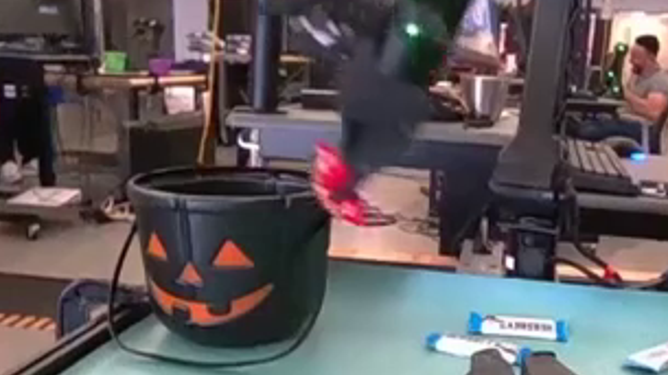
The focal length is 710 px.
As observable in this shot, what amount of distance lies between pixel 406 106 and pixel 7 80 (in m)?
3.988

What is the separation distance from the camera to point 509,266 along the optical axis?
76.1 cm

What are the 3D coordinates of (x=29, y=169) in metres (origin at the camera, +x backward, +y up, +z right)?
(-4.757, 0.087, -1.838)

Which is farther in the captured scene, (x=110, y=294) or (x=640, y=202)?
(x=640, y=202)

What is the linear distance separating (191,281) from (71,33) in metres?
3.855

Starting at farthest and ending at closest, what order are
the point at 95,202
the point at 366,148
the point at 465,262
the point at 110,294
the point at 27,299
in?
the point at 95,202, the point at 27,299, the point at 465,262, the point at 110,294, the point at 366,148

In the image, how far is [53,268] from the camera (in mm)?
3692

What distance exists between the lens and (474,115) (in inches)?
47.55

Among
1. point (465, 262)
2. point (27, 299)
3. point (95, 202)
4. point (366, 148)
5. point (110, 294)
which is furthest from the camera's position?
point (95, 202)

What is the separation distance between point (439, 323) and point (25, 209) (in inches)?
159.55

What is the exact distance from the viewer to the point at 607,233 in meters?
1.072

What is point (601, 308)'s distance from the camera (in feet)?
2.302

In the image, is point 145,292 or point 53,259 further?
point 53,259

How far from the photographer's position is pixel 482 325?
64.9 cm

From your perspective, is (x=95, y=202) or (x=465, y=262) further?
(x=95, y=202)

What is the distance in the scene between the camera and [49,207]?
4.319 m

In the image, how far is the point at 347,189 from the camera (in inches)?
21.11

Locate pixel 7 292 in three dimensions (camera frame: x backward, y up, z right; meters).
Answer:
(-3.391, -0.481, -1.427)

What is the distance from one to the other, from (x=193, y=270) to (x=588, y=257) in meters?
0.495

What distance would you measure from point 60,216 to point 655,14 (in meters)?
3.776

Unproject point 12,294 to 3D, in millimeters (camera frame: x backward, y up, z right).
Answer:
(-3360, -487, -1397)

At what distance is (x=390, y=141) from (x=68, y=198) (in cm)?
418.0

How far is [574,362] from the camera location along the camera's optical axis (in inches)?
22.41
